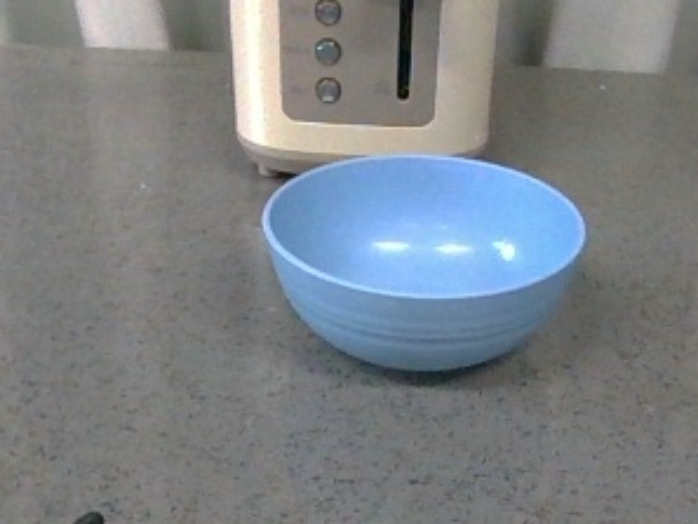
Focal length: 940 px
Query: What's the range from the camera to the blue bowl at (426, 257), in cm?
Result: It's 45.5cm away.
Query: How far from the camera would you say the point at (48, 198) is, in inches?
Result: Close to 21.9in.
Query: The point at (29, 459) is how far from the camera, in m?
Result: That's 0.346m.
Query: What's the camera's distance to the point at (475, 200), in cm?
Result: 45.5cm from the camera.
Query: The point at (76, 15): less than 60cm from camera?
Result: no
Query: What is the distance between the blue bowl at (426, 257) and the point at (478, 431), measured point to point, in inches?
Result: 4.7in
